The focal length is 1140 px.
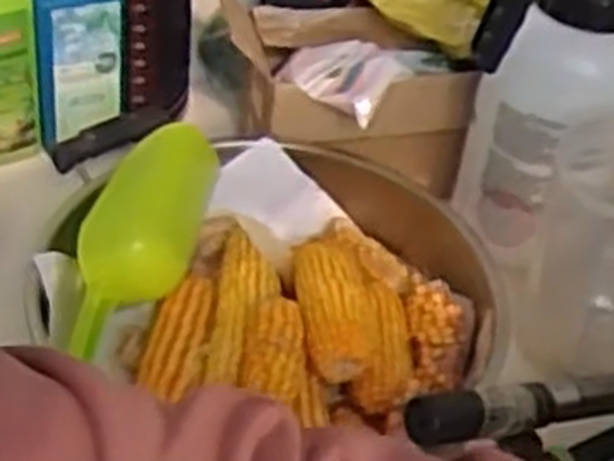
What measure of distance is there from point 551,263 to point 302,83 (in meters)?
0.234

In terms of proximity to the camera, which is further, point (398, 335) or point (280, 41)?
point (280, 41)

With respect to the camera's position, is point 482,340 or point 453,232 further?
point 453,232

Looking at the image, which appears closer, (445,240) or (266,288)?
(266,288)

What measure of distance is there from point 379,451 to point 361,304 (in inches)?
16.19

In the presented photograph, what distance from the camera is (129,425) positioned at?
0.314 meters

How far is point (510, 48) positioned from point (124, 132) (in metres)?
0.293

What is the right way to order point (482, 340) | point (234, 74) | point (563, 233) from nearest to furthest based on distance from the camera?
point (482, 340) < point (563, 233) < point (234, 74)

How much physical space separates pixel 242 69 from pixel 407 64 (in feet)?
0.567

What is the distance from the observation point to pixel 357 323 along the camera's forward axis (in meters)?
0.745

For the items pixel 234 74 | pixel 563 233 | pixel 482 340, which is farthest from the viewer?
pixel 234 74

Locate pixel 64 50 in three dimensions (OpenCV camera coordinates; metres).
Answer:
(-0.195, -0.144, 0.907)

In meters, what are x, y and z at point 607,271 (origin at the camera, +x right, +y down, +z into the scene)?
(0.189, 0.026, 0.722)

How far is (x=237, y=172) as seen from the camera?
89.0 cm

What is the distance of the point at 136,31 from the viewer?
3.094 ft

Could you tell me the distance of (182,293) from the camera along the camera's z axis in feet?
2.657

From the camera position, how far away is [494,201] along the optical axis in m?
0.866

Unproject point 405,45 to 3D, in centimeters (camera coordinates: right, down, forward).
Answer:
(7.9, -14.8, 90.6)

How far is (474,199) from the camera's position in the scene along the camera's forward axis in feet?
2.891

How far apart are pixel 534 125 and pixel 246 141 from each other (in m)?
0.218

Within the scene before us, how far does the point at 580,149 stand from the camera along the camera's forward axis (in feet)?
2.592

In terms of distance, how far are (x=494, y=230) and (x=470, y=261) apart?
0.038 m

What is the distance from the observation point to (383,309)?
2.623ft
